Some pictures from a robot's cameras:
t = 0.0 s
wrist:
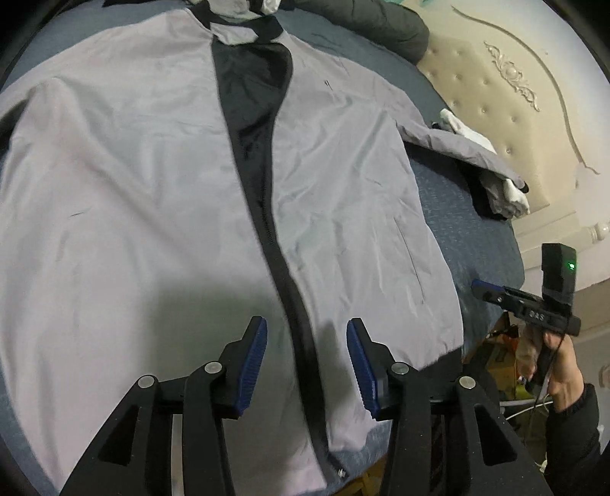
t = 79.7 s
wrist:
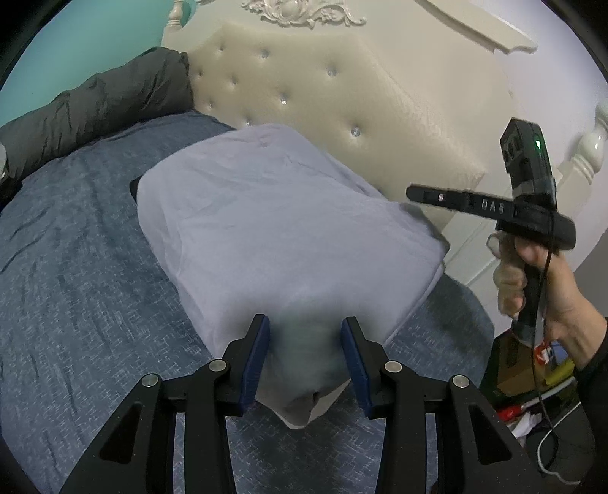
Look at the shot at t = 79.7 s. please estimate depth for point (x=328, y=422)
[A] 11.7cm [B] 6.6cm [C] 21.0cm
C
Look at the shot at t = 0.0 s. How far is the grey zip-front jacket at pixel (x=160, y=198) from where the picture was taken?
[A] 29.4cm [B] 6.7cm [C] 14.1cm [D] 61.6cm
C
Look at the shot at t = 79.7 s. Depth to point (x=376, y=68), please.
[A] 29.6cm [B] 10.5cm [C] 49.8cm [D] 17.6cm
A
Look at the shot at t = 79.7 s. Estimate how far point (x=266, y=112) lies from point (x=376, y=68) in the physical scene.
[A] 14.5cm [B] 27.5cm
B
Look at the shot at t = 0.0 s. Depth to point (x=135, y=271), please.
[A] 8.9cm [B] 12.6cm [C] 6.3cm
B
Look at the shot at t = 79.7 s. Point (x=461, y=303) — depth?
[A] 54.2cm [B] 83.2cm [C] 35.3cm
C
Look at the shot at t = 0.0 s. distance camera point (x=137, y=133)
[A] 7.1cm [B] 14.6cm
B
